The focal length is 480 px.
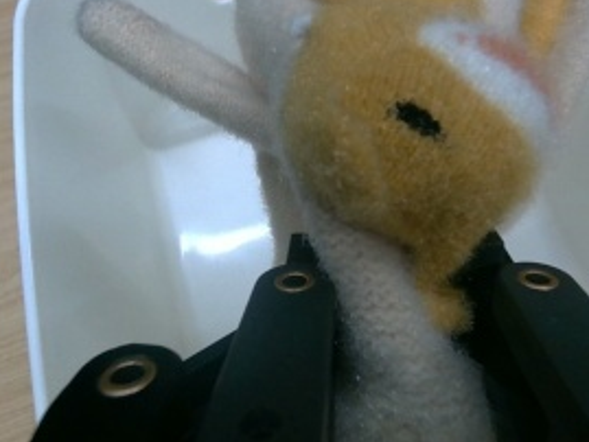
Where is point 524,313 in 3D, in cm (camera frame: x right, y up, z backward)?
(3.4, -1.4, -6.6)

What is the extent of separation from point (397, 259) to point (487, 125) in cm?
2.8

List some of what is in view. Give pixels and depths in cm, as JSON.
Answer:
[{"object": "plush toy", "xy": [406, 141], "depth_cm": 7.4}]

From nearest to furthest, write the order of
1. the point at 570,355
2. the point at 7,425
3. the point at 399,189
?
the point at 570,355
the point at 399,189
the point at 7,425

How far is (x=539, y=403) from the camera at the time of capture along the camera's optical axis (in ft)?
0.201

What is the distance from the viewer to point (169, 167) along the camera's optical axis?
249mm

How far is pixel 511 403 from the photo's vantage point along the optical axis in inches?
2.75

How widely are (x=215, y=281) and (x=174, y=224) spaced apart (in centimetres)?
3.6

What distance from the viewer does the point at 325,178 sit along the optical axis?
0.080 meters

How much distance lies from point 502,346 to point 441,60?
4.8cm

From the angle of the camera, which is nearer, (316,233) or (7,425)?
(316,233)

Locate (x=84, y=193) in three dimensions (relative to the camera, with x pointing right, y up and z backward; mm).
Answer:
(-76, 10, -184)

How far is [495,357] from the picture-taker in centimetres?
7.6

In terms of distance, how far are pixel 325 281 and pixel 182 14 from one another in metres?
0.184

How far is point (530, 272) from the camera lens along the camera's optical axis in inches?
3.03

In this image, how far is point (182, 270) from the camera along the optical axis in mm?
230

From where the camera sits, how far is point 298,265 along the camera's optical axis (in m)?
0.087

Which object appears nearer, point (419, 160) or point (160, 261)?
point (419, 160)
